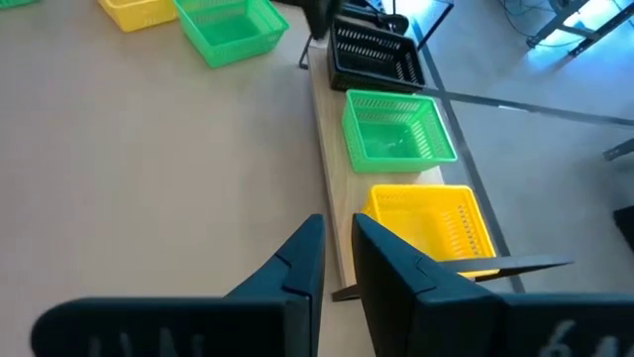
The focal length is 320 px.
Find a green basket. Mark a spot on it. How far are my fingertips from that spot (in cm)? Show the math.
Where the fingertips would meet: pixel (347, 234), depth ≈ 10.9 cm
Green basket: pixel (394, 132), depth ≈ 51.3 cm
Ahead = object depth − fingertip depth = 51.3 − 10.9 = 40.4 cm
Right of the fingertips ≈ 11.5 cm
Down from the fingertips ≈ -9.4 cm
Total distance = √(ahead² + right² + down²) = √(40.4² + 11.5² + (-9.4)²) = 43.0 cm
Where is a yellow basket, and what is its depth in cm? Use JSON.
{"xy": [430, 213], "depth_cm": 44.8}
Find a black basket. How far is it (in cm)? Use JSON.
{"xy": [372, 58], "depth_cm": 56.6}
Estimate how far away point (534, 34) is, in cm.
278.9
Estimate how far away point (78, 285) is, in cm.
32.9
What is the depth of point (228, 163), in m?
0.45
